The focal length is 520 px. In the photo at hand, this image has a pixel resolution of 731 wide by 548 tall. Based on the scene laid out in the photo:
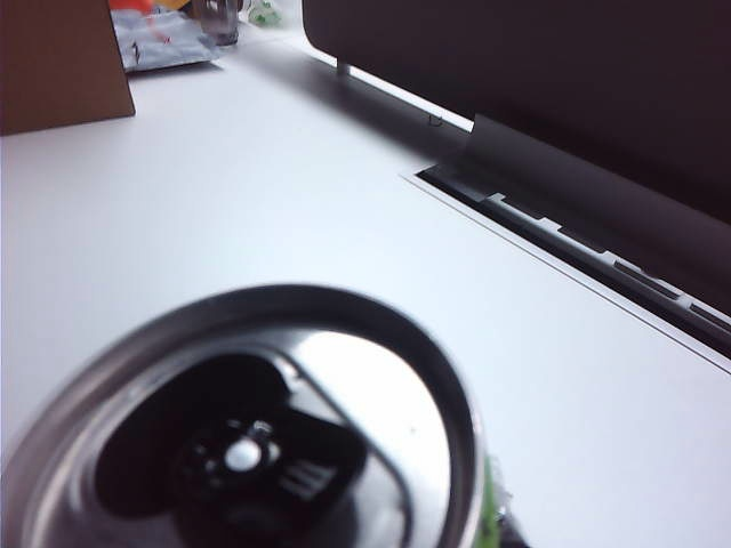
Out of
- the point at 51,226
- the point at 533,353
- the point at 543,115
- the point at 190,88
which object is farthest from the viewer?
the point at 190,88

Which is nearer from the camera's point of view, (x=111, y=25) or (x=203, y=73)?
(x=111, y=25)

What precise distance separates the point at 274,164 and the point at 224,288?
224mm

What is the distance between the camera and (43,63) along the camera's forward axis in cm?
60.8

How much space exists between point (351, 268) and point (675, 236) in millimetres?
309

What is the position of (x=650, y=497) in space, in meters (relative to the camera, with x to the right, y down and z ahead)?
(0.172, 0.139, 0.322)

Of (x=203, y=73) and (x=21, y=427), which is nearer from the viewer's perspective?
(x=21, y=427)

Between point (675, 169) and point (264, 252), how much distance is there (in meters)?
0.399

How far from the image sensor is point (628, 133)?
51.8 cm

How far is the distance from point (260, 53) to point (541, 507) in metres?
0.872

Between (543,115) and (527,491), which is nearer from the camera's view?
(527,491)

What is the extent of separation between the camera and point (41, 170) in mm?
589

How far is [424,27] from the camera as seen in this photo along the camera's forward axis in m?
0.663

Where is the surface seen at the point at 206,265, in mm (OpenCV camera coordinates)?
(-151, -6, 474)

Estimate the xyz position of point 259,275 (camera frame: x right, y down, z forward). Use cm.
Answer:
(-10.1, 0.3, 46.6)

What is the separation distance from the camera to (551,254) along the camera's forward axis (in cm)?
50.6

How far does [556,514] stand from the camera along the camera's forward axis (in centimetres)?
31.2

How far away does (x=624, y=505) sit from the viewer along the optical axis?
31.7 centimetres

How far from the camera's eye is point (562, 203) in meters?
0.572

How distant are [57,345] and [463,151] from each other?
494mm

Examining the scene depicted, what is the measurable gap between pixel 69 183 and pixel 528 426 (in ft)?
1.737

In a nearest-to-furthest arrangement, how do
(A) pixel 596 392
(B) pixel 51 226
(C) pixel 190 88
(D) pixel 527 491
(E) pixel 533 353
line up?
(D) pixel 527 491 < (A) pixel 596 392 < (E) pixel 533 353 < (B) pixel 51 226 < (C) pixel 190 88

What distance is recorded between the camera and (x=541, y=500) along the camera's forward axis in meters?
0.318
